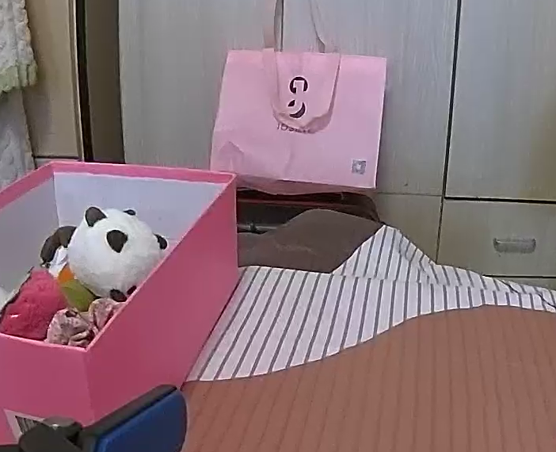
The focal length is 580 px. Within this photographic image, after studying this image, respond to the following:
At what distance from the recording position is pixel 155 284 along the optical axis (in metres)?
0.358

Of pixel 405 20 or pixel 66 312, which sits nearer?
pixel 66 312

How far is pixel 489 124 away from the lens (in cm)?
115.3

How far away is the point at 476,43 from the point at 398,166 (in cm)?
30.5

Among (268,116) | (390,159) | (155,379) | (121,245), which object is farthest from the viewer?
(390,159)

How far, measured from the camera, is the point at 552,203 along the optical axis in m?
1.200

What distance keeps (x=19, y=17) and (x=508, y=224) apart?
1191 mm

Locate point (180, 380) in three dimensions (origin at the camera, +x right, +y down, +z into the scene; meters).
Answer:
(-0.073, 0.110, 0.416)

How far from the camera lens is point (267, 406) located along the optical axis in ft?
1.318

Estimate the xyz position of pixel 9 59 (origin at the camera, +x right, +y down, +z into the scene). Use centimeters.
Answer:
(-60.6, -36.7, 118.1)

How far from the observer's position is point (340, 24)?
1116mm

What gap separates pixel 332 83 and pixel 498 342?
710 millimetres

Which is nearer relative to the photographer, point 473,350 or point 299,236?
point 473,350

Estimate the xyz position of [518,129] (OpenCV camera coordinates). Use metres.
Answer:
(0.495, -0.206, 1.149)

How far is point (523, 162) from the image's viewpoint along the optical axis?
117.5cm

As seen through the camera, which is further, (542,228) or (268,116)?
(542,228)

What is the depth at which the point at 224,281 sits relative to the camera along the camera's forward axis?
0.516 metres

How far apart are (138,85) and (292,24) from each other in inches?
13.72

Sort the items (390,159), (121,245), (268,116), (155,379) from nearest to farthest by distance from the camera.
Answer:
(155,379) → (121,245) → (268,116) → (390,159)

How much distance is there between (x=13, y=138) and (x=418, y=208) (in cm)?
97.9

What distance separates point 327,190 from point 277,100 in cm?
19.4

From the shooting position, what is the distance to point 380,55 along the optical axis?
1129mm

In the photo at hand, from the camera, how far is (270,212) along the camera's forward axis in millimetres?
1098
